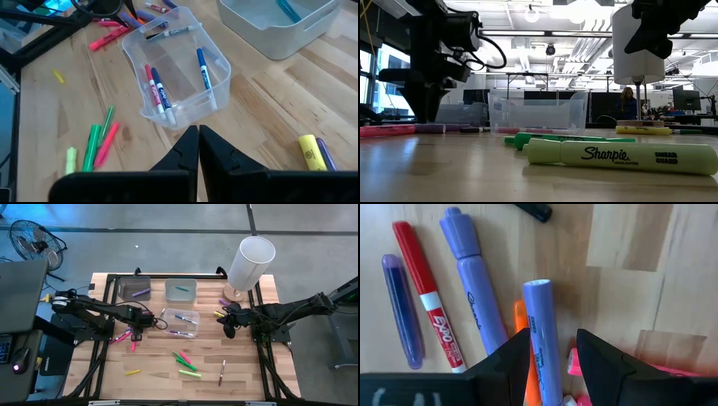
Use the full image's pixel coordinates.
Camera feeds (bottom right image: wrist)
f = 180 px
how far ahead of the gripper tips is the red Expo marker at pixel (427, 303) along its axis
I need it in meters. 0.023 m
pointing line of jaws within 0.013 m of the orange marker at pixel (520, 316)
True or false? false
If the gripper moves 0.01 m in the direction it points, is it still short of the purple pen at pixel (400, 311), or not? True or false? true
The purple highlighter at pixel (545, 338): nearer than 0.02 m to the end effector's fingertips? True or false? true
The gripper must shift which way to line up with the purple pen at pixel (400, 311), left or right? left
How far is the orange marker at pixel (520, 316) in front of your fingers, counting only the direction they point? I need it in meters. 0.017 m
